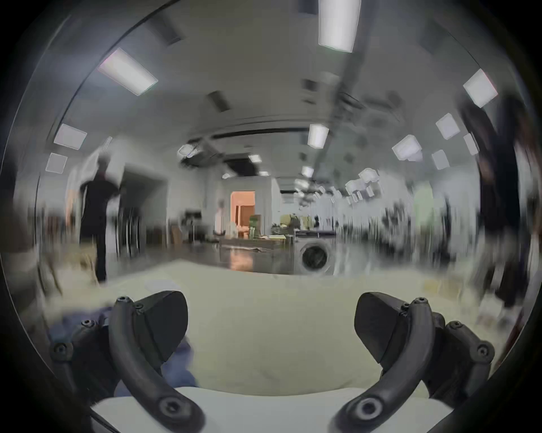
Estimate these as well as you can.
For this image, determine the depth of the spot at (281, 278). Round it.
I'd say 106 cm.
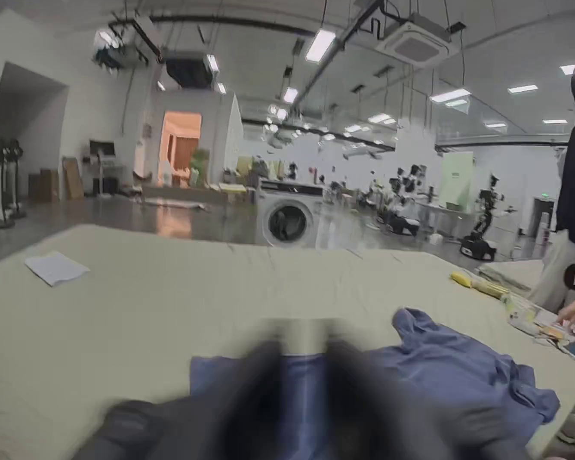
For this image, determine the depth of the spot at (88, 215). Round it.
I'd say 310 cm.
